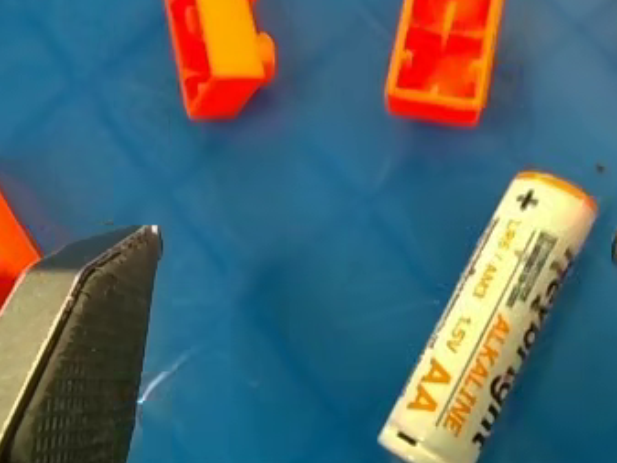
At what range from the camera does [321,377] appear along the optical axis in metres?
0.12

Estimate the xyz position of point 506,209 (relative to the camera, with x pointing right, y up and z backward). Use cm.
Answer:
(3.2, 0.4, -11.8)

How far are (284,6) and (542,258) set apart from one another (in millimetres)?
68

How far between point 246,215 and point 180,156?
0.02 meters

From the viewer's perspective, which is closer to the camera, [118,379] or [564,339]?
[118,379]

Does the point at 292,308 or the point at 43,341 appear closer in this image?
the point at 43,341

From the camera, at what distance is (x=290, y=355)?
0.12 m

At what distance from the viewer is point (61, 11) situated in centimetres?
14.3

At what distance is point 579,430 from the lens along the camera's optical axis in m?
0.12

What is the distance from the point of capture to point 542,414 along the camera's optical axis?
0.12m

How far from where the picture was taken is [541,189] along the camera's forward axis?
11.6cm

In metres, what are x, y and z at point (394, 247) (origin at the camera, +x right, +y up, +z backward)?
(0.015, -0.003, -0.125)

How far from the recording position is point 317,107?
133mm

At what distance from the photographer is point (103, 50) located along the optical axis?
140 mm

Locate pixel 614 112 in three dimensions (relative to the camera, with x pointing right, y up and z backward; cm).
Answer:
(5.3, 2.1, -12.7)

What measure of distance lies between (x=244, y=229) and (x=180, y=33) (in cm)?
3.9

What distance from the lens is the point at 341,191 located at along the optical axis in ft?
0.42

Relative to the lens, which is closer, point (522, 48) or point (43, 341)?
point (43, 341)

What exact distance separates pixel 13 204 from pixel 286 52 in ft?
0.20

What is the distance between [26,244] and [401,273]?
0.222ft

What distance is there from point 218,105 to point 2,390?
77mm
